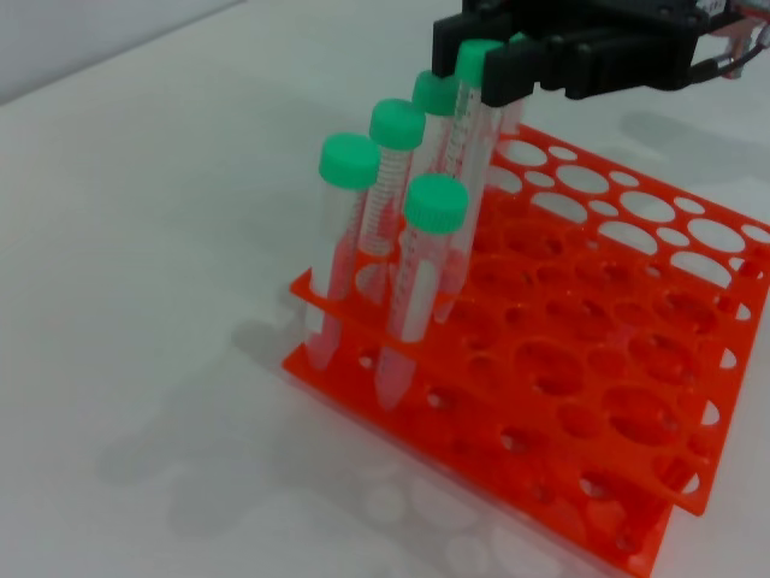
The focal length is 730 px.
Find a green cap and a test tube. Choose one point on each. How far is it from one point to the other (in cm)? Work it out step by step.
Green cap: at (437, 199), depth ≈ 23.8 cm
Test tube: at (349, 155), depth ≈ 24.8 cm
Gap in the image plane ≈ 3.3 cm
Depth gap = 24.8 - 23.8 = 1.0 cm
Total distance = √(gap in the image plane² + depth gap²) = √(3.3² + 1.0²) = 3.4 cm
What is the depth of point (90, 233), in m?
0.374
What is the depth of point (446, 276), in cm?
29.4
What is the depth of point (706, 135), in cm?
57.5
